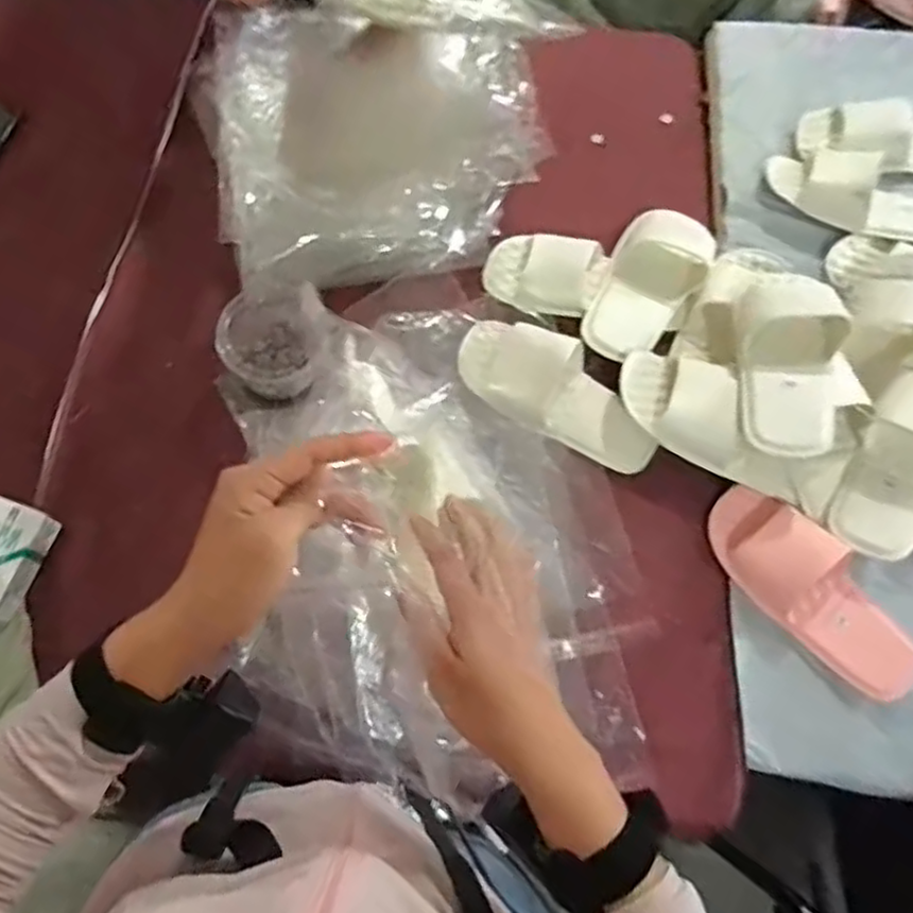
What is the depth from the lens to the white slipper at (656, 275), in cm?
83.6
